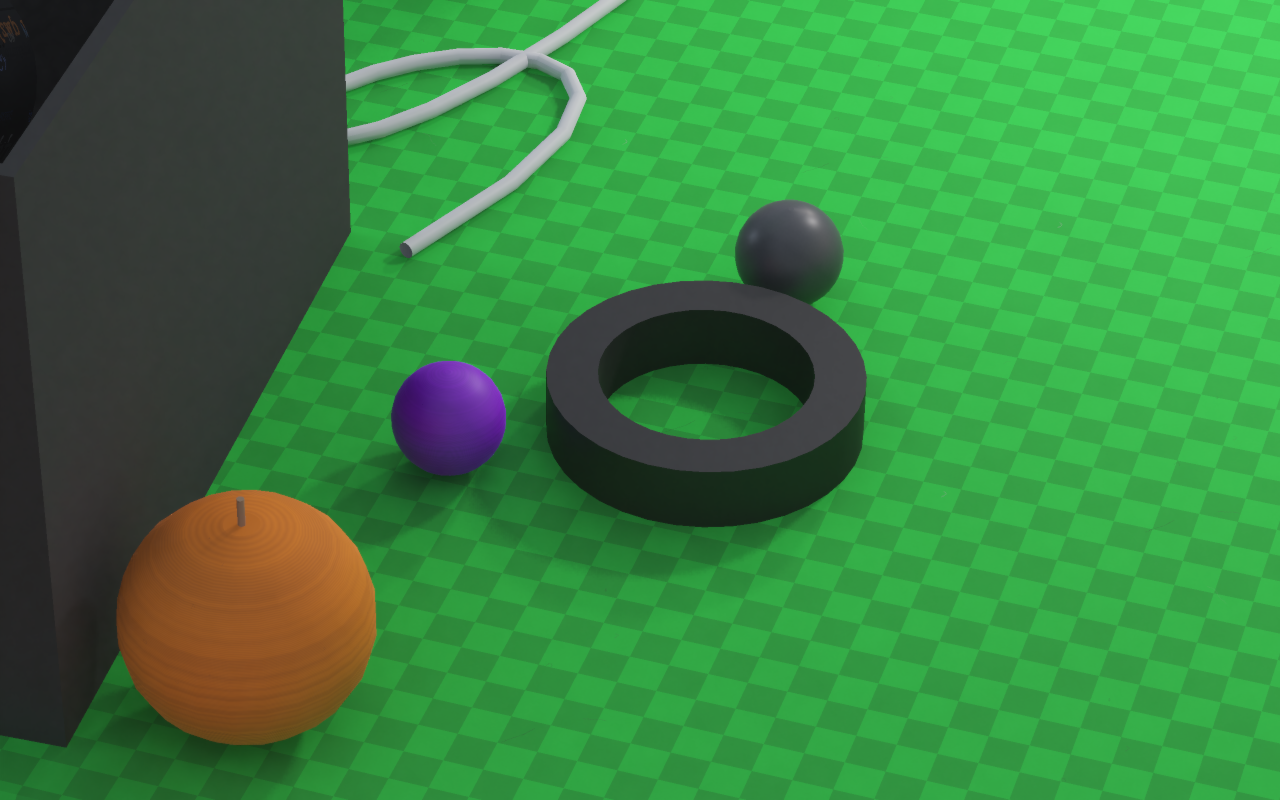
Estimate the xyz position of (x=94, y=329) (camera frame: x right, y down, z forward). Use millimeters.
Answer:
(-169, -22, 1298)

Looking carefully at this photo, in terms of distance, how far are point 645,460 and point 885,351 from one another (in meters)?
0.133

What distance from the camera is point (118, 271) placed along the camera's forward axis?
4.304 ft

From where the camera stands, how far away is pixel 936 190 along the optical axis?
1598 millimetres

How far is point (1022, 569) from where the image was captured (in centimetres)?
141.7

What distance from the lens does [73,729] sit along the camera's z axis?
134.3cm

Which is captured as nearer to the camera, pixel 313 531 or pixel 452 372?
pixel 313 531

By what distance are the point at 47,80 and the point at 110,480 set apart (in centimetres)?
26.8

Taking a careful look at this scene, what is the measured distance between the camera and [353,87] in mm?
1646

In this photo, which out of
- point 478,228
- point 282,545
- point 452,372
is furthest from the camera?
point 478,228

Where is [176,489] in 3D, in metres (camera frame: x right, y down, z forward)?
(-0.156, 0.030, 1.409)

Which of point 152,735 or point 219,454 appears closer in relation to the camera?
point 152,735

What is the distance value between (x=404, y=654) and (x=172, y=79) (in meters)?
0.204

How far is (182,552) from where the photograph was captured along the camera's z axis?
130.4 centimetres

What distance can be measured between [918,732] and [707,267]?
266mm

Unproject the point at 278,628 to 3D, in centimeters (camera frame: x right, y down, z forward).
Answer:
(-11.2, 7.1, 129.4)

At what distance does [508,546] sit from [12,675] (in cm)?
18.6

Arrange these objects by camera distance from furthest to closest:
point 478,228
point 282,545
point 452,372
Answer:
point 478,228
point 452,372
point 282,545

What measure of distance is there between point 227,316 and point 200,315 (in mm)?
31

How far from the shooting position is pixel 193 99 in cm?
135.8

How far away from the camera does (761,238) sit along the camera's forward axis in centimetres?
151.3

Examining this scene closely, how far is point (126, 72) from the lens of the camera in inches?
50.72
